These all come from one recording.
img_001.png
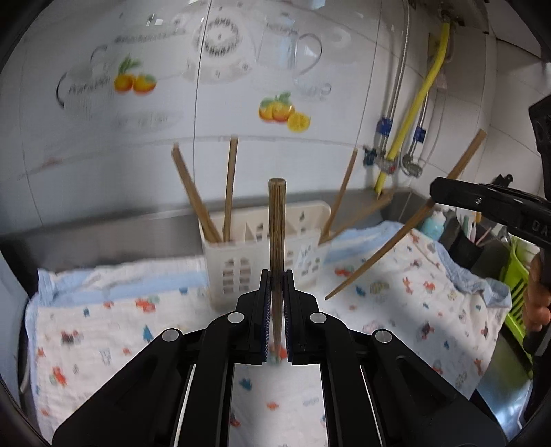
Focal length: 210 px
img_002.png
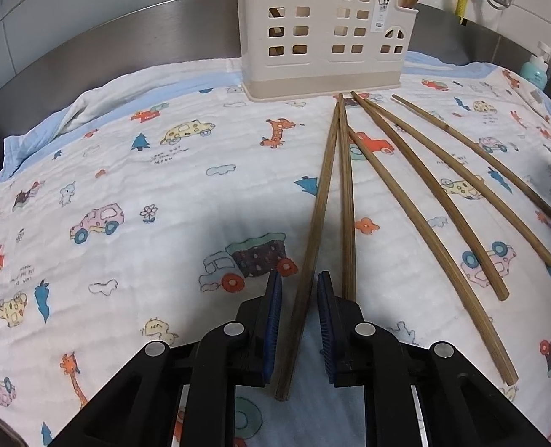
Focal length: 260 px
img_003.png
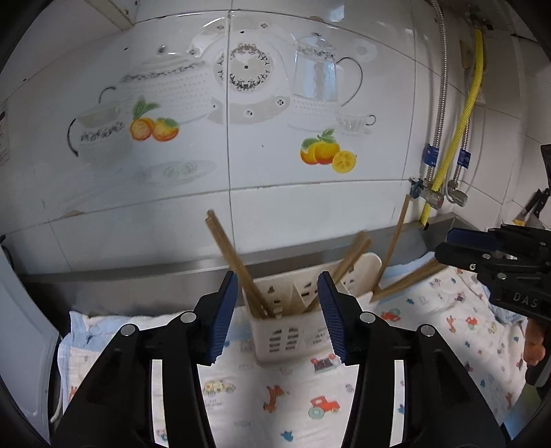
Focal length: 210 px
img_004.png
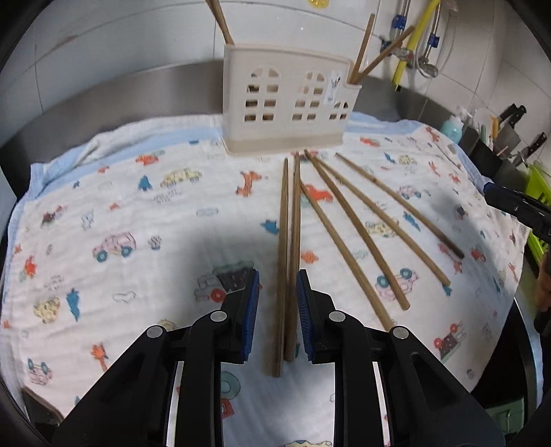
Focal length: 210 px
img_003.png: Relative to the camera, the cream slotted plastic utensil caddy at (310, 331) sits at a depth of 23.6 centimeters.
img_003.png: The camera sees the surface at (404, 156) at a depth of 34.5 centimeters.
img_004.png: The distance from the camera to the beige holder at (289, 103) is 23.0 centimeters.
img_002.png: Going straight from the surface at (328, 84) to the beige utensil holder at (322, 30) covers 6.0 centimeters.
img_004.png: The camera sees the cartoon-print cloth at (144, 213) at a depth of 18.6 centimeters.
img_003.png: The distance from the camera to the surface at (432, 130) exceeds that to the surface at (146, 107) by 14.4 centimeters.
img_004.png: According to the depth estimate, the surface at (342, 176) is 26.6 centimeters from the camera.
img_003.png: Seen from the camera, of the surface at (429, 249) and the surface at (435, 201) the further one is the surface at (429, 249).
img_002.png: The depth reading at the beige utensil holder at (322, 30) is 18.5 centimeters.
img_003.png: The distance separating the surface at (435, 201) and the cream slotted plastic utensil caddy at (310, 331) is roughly 34.0 centimeters.
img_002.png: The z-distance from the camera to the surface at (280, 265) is 13.6 centimeters.
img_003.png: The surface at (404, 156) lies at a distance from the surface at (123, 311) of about 60.3 centimeters.
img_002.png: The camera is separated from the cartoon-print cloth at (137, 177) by 18.0 centimeters.
